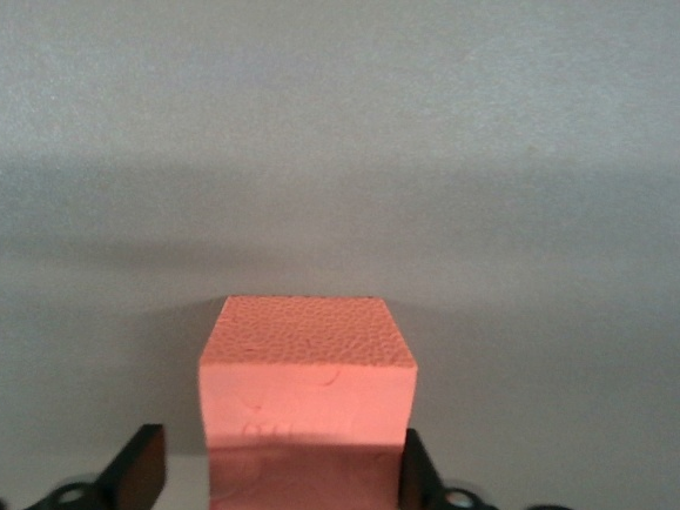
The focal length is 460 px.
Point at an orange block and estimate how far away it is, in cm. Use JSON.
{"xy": [308, 378], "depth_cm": 12.1}
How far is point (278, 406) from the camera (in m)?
0.123
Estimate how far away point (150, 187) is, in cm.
16.1
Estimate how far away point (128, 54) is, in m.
0.149
